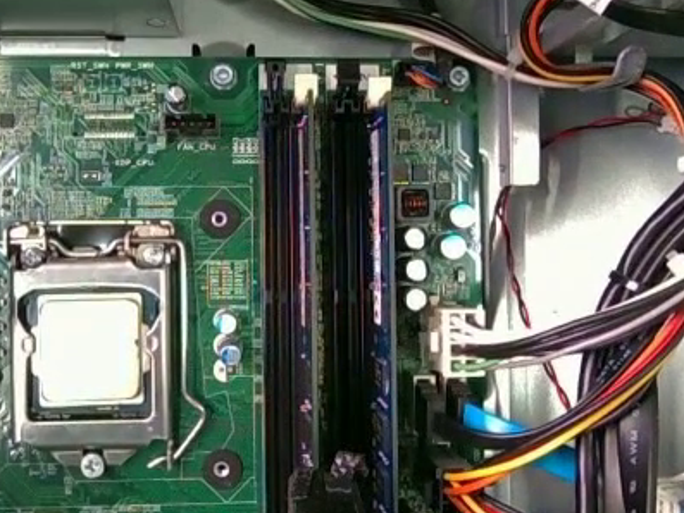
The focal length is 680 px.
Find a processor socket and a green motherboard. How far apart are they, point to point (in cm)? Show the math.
Processor socket: pixel (87, 352), depth: about 19.9 cm
Green motherboard: pixel (198, 154), depth: about 20.8 cm
Offset across the image: about 6.7 cm
Depth offset = 20.8 - 19.9 = 0.9 cm
Distance = sqrt(offset across the image^2 + depth offset^2) = sqrt(6.7^2 + 0.9^2) = 6.8 cm
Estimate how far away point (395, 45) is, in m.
0.216
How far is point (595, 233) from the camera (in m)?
0.231
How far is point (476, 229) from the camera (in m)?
0.208
